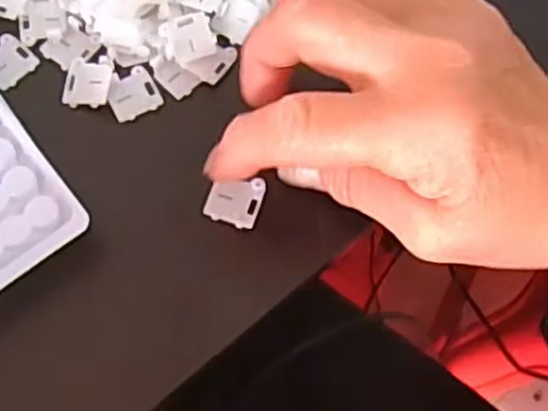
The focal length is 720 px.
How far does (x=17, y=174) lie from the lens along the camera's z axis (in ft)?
0.887

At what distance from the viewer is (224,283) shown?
0.273 meters

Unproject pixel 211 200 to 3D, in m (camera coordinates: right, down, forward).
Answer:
(-0.024, -0.002, 0.282)

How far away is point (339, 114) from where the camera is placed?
0.221 meters

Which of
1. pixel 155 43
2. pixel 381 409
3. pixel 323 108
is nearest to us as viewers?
pixel 323 108

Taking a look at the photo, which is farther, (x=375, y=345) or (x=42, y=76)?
(x=375, y=345)

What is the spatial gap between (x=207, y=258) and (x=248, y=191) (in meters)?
0.031

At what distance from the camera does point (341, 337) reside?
49.6 centimetres

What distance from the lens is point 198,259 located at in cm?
27.5

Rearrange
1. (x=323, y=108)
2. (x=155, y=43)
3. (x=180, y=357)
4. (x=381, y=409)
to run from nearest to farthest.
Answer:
(x=323, y=108) → (x=180, y=357) → (x=155, y=43) → (x=381, y=409)

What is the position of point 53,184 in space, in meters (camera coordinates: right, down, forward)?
(-0.083, -0.008, 0.270)

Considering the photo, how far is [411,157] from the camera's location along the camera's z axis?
0.707ft

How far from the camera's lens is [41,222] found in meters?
0.262

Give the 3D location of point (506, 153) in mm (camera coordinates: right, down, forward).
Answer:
(69, -16, 217)

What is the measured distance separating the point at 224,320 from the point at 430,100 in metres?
0.113

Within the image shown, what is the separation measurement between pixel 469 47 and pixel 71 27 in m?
0.172

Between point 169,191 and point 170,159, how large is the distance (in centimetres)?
1.4

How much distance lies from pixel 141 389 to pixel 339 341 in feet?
0.806

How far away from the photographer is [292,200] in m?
0.286

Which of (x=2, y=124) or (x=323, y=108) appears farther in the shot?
(x=2, y=124)

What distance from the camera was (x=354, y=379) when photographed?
1.611ft

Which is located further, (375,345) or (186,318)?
(375,345)

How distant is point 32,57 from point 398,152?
171 millimetres
